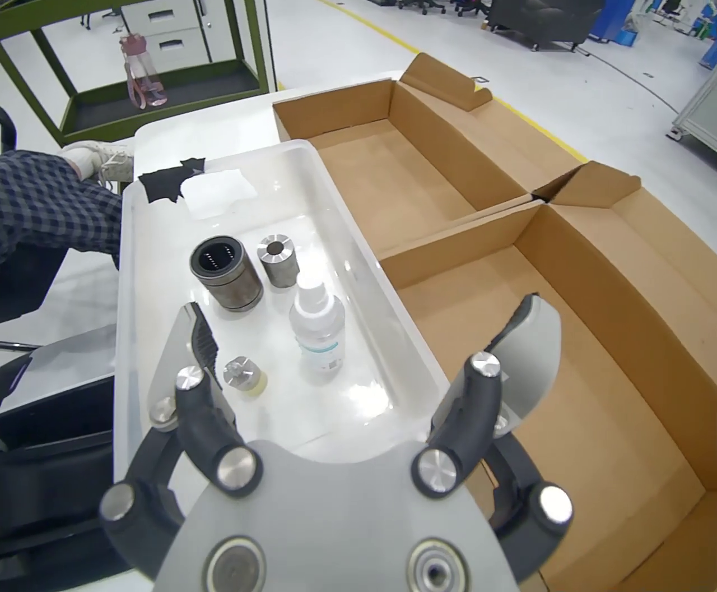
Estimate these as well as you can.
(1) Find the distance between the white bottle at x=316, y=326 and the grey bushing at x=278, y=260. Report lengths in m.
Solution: About 0.122 m.
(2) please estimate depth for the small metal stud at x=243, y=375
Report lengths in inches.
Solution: The depth is 8.7 in.
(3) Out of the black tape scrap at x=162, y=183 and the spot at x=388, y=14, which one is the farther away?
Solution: It's the spot at x=388, y=14.
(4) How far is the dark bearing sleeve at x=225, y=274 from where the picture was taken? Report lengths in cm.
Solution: Around 24.1 cm.
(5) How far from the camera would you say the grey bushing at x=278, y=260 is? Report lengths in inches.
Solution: About 10.7 in from the camera.
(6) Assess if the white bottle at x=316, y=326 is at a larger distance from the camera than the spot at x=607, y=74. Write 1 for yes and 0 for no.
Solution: 0
